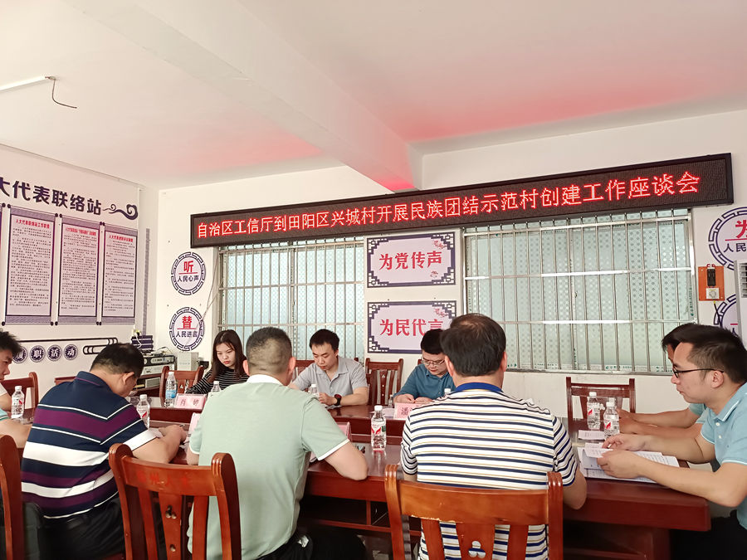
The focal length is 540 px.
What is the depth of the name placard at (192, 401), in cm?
349.3
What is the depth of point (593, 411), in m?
2.641
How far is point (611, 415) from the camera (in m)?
2.319
